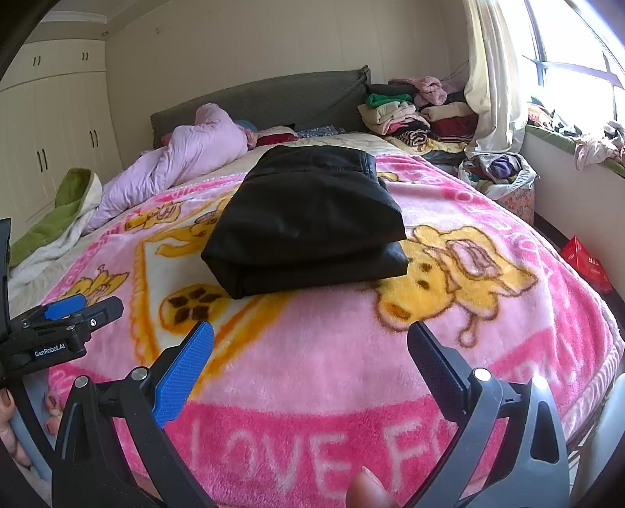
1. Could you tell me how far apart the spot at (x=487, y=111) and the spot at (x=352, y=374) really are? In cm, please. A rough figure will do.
Around 195 cm.
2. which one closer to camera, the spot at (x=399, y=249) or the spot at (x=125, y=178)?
The spot at (x=399, y=249).
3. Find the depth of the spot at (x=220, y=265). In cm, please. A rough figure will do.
Around 22 cm.
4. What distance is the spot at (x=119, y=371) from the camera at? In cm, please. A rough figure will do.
Around 16 cm.
